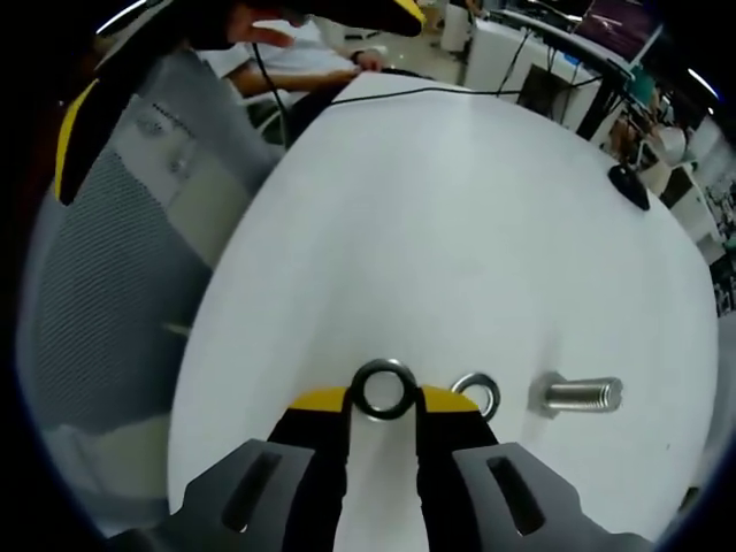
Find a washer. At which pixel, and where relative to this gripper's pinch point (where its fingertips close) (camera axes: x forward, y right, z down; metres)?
(384, 388), offset (0.006, 0.001, 0.000)

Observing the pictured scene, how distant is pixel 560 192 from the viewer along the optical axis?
0.618ft

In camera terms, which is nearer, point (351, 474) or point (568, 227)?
point (351, 474)

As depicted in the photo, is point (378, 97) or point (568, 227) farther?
point (378, 97)

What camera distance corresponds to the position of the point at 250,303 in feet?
0.50

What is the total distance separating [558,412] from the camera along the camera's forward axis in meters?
0.12

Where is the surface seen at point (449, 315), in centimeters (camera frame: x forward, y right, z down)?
(14.7, 4.5, 2.2)

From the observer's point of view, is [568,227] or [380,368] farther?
[568,227]

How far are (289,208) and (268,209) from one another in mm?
19

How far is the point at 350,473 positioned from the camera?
0.367 feet

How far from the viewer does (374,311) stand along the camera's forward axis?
14.9cm

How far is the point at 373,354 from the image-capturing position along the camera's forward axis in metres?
0.14

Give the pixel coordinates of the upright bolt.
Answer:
[575, 395]

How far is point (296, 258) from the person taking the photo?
0.16 m

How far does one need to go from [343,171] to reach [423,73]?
8.726 ft

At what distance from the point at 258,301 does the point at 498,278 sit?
0.17 meters

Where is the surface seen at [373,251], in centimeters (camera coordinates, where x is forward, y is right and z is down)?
(16.4, -0.2, -2.0)

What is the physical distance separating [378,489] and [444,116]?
348mm

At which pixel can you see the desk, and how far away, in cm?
(460,230), 16.9 cm

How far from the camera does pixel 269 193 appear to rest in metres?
0.19
